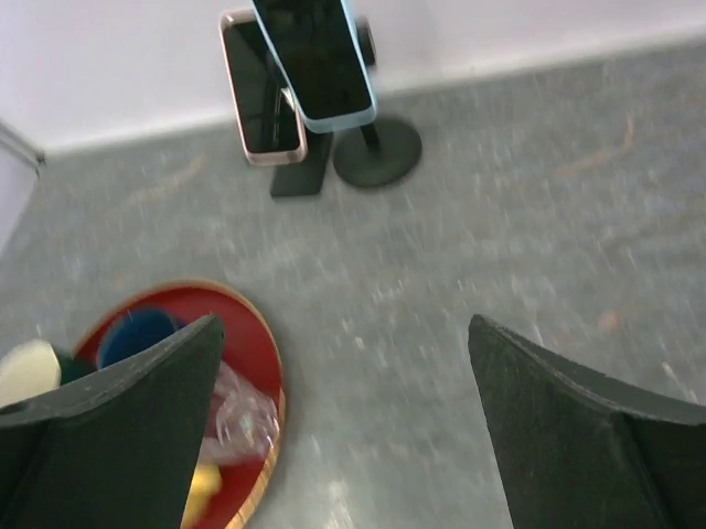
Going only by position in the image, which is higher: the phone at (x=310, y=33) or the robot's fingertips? the phone at (x=310, y=33)
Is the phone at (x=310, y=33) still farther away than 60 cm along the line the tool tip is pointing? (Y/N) N
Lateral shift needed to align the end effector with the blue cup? 21 cm left
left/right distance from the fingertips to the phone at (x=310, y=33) 3 cm left
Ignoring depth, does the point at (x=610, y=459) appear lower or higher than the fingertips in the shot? lower
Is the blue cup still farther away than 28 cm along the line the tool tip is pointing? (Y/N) N
